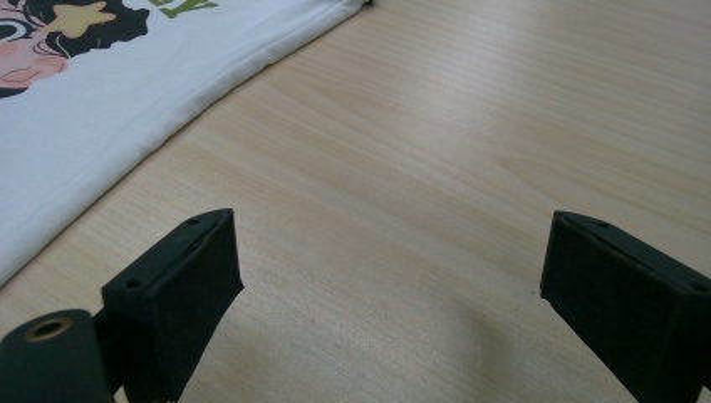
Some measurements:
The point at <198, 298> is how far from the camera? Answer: 7.0cm
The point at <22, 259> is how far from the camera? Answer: 11.6cm
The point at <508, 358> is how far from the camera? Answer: 11.0cm
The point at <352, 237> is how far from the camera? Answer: 13.1cm
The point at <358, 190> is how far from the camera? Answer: 14.4cm
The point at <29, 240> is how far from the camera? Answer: 11.9cm
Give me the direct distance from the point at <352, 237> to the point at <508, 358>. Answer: 6.2cm
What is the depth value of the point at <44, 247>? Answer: 12.1cm
